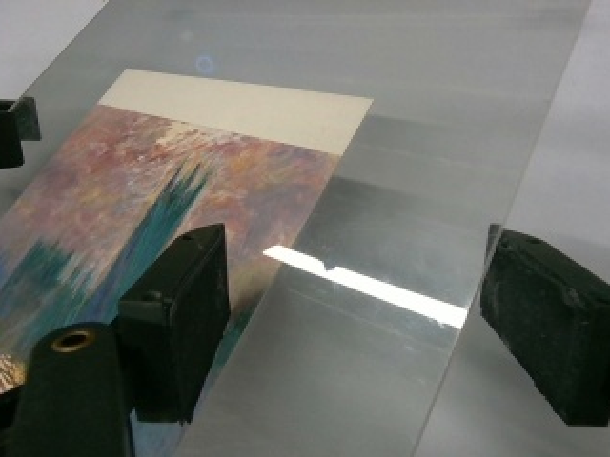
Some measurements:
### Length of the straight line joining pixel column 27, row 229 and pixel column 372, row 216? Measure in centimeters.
13.1 cm

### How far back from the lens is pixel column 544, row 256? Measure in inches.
3.1 in

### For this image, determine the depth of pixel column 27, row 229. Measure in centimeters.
16.1 cm

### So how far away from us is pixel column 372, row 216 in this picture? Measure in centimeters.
12.2 cm

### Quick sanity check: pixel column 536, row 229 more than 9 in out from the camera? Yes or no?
no

